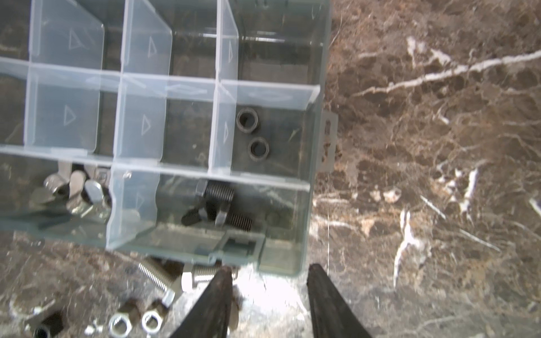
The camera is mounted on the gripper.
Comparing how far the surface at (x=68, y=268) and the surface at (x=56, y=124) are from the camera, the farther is the surface at (x=68, y=268).
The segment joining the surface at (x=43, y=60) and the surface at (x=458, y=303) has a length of 412 mm.
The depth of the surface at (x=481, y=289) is 181 mm.
